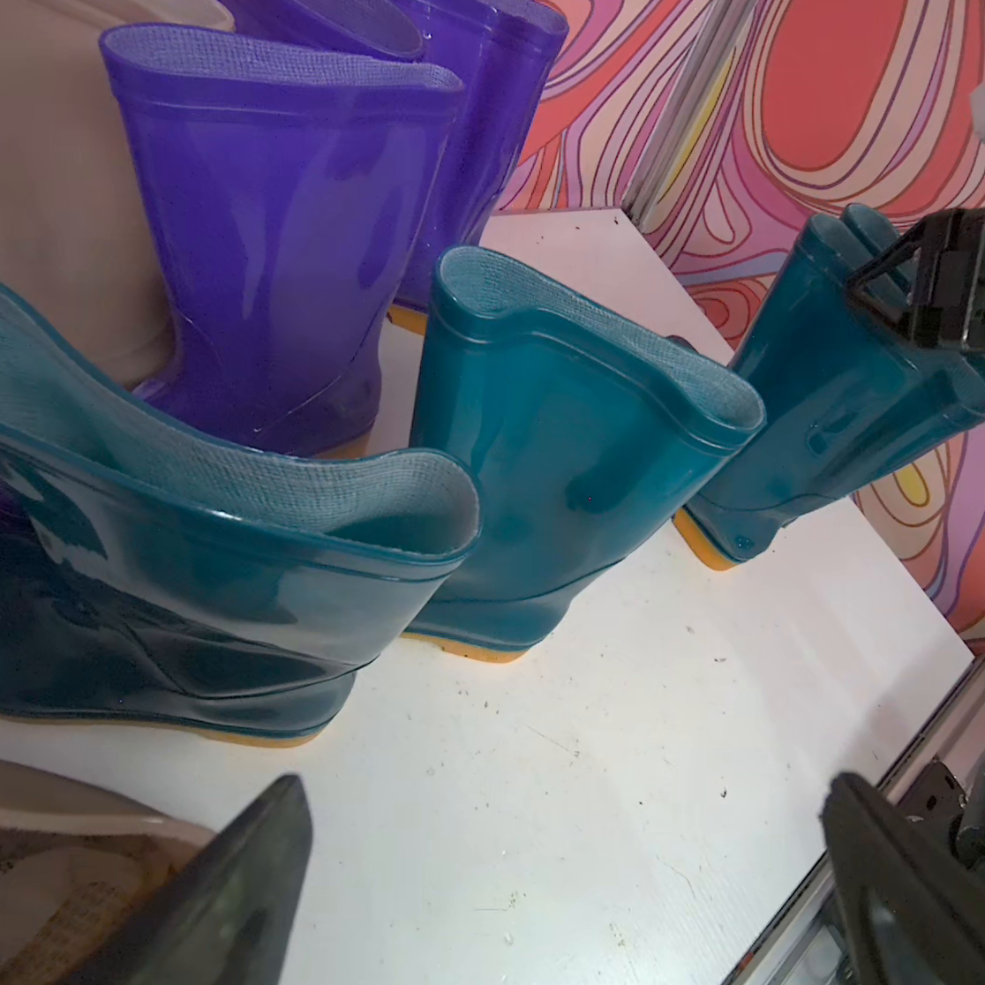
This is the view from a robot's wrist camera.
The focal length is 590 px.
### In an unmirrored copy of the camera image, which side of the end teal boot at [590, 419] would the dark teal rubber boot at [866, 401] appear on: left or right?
right

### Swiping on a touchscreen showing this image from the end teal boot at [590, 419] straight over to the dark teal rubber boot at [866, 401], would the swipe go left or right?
right

